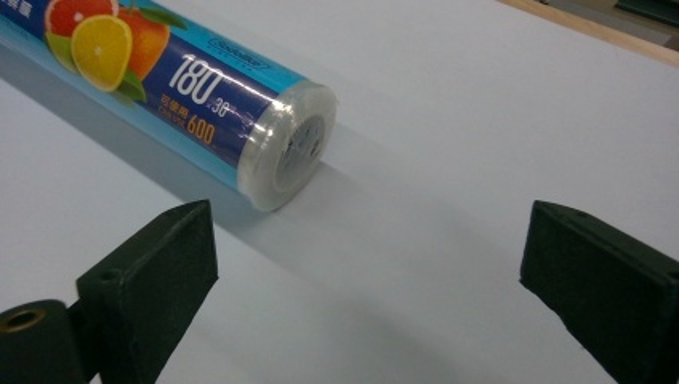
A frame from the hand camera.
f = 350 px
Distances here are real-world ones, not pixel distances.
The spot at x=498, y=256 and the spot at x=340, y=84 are 143 mm apart.
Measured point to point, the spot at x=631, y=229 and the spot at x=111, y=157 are 273 mm apart.
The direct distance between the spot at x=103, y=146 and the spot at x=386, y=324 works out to 161 mm.
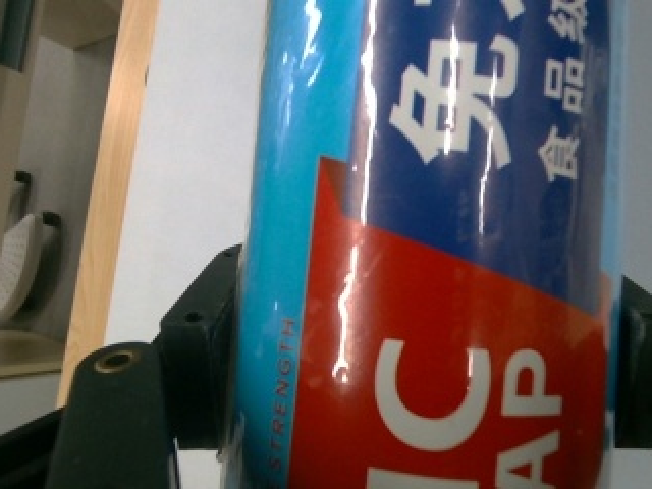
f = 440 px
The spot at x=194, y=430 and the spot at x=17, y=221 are 1866 mm apart.
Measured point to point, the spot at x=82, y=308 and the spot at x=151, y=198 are 142 mm apart.
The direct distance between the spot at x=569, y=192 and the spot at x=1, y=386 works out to 1397 mm.
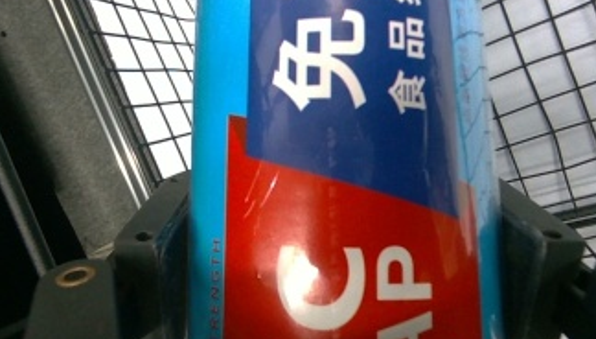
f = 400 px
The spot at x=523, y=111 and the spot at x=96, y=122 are 1120 mm apart.
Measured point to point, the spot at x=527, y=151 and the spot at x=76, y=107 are 1181 mm apart.
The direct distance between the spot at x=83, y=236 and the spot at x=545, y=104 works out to 1305 mm.
